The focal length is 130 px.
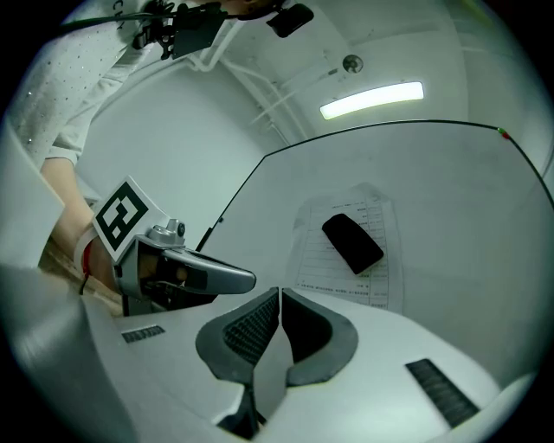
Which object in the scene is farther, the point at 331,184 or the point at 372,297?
the point at 331,184

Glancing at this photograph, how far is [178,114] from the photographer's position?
129.1cm

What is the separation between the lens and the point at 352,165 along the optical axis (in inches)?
13.65

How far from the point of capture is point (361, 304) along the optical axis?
0.159 meters

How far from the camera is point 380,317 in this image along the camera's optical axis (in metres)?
0.132

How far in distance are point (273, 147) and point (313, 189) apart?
2.492m

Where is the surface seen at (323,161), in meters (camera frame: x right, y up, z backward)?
(0.167, 0.223, -0.448)

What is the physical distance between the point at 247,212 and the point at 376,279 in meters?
0.505

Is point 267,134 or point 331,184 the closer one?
point 331,184

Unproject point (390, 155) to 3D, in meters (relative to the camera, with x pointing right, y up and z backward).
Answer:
(0.320, 0.188, -0.281)

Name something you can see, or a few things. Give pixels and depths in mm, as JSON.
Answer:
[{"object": "eraser", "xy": [352, 243], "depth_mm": 212}]

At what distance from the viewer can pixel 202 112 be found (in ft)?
4.961

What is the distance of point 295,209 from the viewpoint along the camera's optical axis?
0.377m

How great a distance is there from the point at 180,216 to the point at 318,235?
183.9cm

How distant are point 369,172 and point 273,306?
1.227ft

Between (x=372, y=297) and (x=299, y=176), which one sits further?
(x=299, y=176)

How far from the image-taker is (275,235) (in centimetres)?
36.3

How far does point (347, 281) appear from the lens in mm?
192
